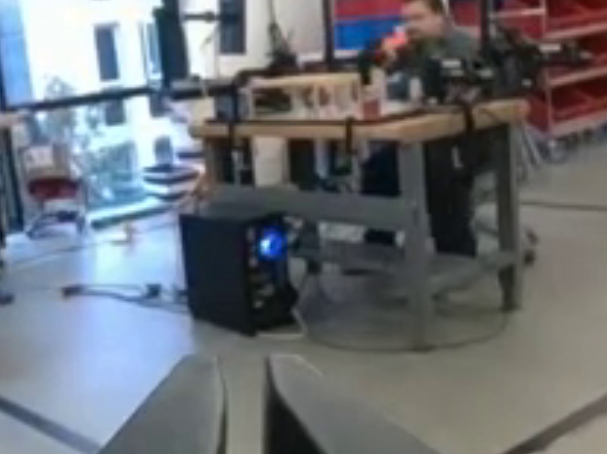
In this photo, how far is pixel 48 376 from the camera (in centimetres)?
321.6

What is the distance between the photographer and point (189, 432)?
83 millimetres

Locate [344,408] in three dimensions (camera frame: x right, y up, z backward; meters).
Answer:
(0.003, -0.017, -0.090)

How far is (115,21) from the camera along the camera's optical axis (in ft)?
16.166

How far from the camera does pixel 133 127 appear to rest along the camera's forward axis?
16.192 feet

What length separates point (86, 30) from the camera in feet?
15.885

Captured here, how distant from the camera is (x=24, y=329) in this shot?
3.662 meters

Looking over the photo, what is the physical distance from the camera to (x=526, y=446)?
2583 mm

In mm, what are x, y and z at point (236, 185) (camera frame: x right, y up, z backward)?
(-268, 155, -3638)

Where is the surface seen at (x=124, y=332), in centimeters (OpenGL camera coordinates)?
(-69.0, -40.4, -359.1)

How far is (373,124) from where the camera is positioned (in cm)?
282.8

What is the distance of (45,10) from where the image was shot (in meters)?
4.701
